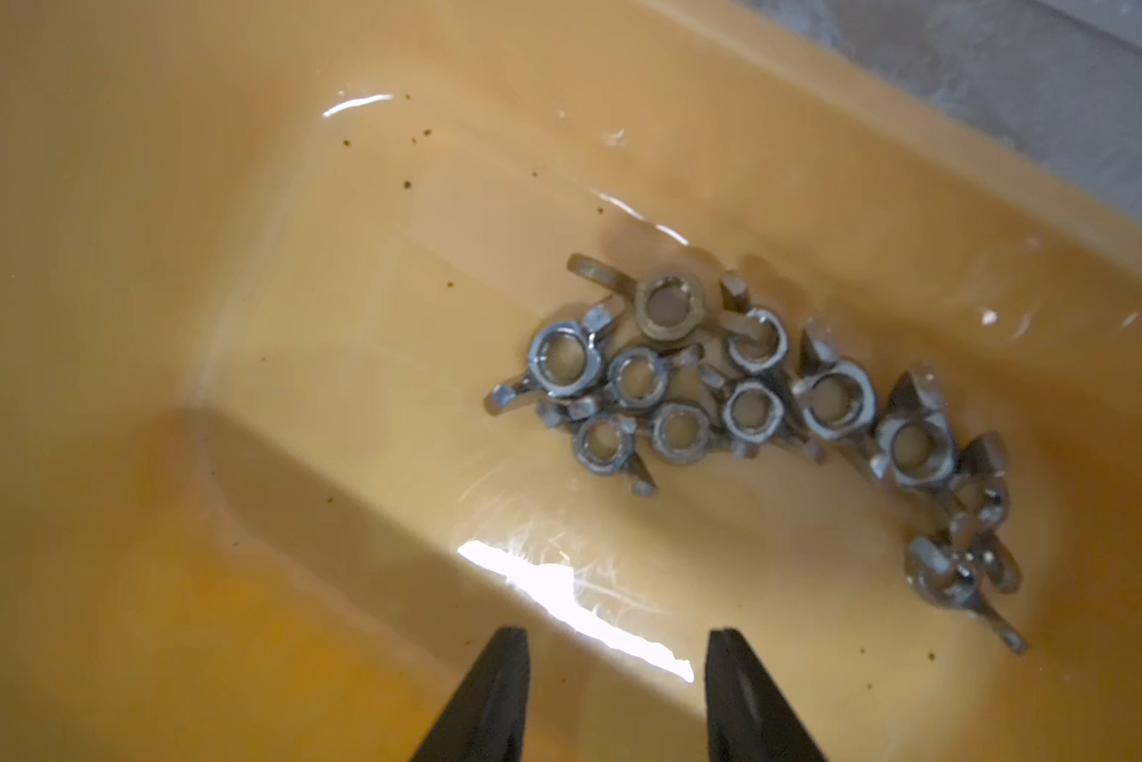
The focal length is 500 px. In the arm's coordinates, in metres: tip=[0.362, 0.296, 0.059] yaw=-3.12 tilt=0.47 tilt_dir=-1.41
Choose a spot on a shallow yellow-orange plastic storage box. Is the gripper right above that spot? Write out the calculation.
Shallow yellow-orange plastic storage box: at (271, 161)
Spot straight below the gripper: (630, 575)
Gap right in the picture ≈ -0.098 m
Gap up in the picture ≈ 0.105 m
Picture right, in the arm's axes = (cos(yaw), sin(yaw)) = (cos(-3.12), sin(-3.12)) = (-1.000, -0.022)
Picture up, in the arm's axes = (-sin(yaw), cos(yaw)) = (0.022, -1.000)
Move = gap right × picture right + gap up × picture up = -0.098 × (-1.000, -0.022) + 0.105 × (0.022, -1.000) = (0.100, -0.103) m
New position = tip + move = (0.362, 0.296) + (0.100, -0.103) = (0.462, 0.193) m
Distance to move = √(0.100² + (-0.103)²) = 0.144 m
Lined up (within 0.02 m)? 0.144 ≥ 0.02, so no
